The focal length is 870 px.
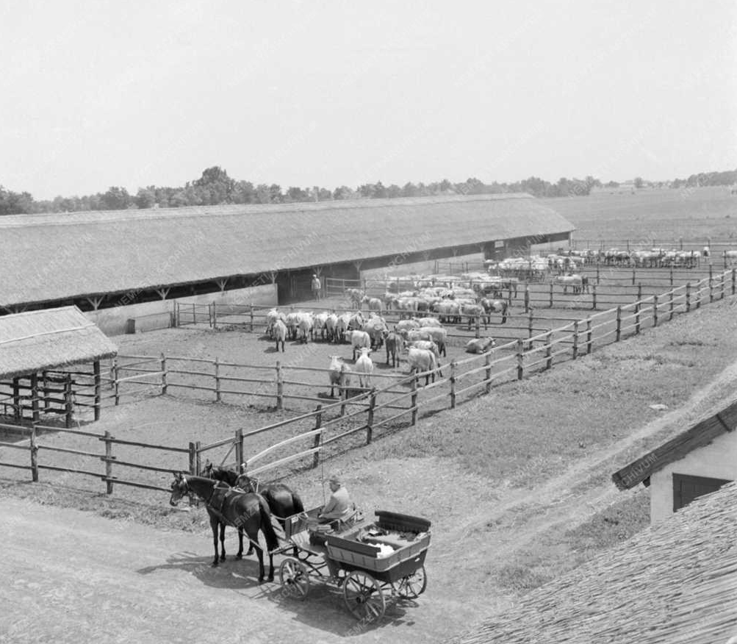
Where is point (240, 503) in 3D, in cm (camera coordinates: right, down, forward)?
(-151, 214, 1026)

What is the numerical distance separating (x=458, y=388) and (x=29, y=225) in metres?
18.8

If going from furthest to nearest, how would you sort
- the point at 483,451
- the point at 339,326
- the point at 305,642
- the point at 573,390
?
the point at 339,326, the point at 573,390, the point at 483,451, the point at 305,642

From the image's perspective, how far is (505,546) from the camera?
36.3ft

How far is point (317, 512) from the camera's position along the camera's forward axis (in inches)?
408

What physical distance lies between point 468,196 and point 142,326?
34418 mm

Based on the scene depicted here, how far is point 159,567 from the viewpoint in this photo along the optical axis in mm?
10585

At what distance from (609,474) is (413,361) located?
294 inches

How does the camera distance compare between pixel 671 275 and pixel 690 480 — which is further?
pixel 671 275

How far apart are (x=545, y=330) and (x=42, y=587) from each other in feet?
57.6

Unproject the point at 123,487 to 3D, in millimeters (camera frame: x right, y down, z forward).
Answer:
(-3948, 2673, 13997)

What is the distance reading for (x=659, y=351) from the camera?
893 inches

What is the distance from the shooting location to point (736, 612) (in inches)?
147

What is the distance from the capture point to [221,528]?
10717 millimetres

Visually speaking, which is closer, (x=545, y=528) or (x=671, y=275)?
(x=545, y=528)

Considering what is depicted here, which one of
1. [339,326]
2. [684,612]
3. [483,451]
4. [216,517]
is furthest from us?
[339,326]

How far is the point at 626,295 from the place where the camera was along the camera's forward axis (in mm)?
31017

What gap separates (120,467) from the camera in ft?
49.2

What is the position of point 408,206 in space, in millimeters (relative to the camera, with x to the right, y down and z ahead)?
(2362, -6846, 51609)

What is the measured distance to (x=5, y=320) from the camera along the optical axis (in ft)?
58.8

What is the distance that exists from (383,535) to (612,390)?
34.0 ft

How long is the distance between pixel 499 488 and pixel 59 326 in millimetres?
10350

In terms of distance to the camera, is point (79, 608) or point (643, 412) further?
point (643, 412)
